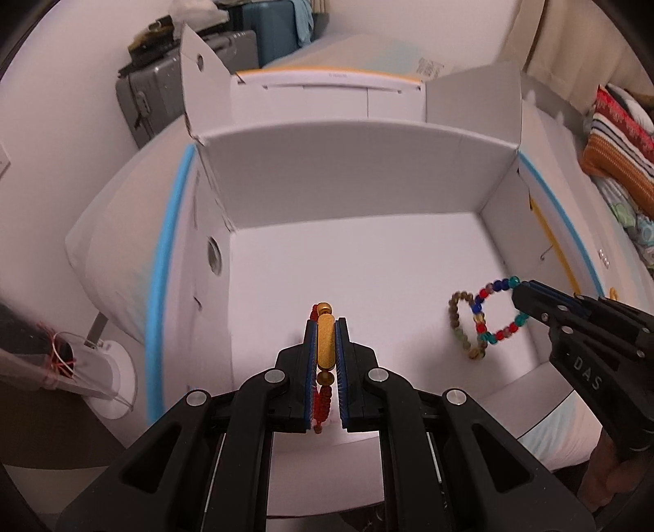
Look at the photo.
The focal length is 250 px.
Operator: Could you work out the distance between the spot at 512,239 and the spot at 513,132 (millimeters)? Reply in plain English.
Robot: Measured in 3D, the distance from the spot at 512,239 to the spot at 513,132 is 130 millimetres.
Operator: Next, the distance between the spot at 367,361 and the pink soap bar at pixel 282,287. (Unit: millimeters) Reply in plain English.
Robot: I don't see a pink soap bar.
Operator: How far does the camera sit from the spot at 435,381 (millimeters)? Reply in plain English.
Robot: From where the picture was taken, the spot at 435,381 is about 194 millimetres away.
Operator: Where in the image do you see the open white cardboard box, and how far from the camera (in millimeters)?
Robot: 368,192, 247 millimetres
